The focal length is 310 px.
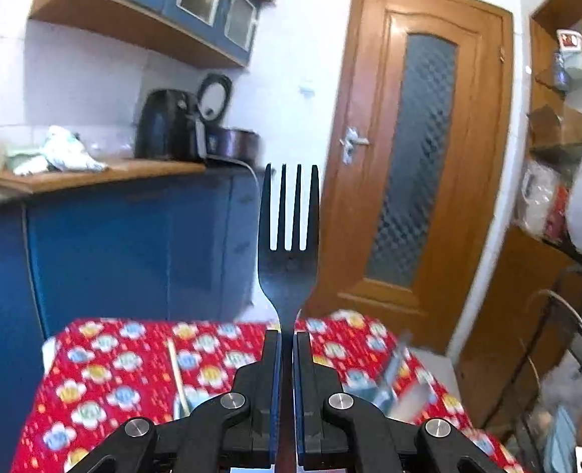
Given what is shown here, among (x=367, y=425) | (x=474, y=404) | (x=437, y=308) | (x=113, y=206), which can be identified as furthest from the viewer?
(x=437, y=308)

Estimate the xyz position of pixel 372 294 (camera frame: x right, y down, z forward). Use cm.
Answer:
(41.7, 29.4, 153.1)

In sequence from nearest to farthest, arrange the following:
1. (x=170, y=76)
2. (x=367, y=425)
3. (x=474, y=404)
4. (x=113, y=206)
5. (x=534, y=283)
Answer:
(x=367, y=425), (x=113, y=206), (x=534, y=283), (x=474, y=404), (x=170, y=76)

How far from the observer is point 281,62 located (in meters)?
1.425

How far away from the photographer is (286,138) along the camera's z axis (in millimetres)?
1508

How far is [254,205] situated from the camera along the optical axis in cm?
147.3

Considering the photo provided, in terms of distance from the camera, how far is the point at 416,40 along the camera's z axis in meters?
1.207

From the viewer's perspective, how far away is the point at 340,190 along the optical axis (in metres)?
1.465

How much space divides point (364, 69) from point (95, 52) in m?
1.186

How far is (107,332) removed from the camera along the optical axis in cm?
40.7

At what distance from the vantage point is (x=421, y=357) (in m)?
1.453

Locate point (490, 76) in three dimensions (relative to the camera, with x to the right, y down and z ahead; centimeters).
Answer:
(96.8, -80.2, 113.7)

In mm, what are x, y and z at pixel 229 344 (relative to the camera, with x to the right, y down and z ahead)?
(-94, 165, 448)

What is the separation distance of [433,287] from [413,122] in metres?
0.821

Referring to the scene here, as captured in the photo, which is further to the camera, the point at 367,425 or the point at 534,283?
the point at 534,283

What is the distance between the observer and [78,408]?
0.252m

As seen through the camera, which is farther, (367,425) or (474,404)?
(474,404)

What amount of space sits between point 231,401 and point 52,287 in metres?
0.636

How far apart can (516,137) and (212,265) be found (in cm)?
153.0

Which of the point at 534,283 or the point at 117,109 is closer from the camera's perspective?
the point at 534,283

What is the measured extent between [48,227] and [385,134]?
134.9 centimetres

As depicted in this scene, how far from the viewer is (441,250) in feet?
4.579

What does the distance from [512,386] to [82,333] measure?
2.780 ft
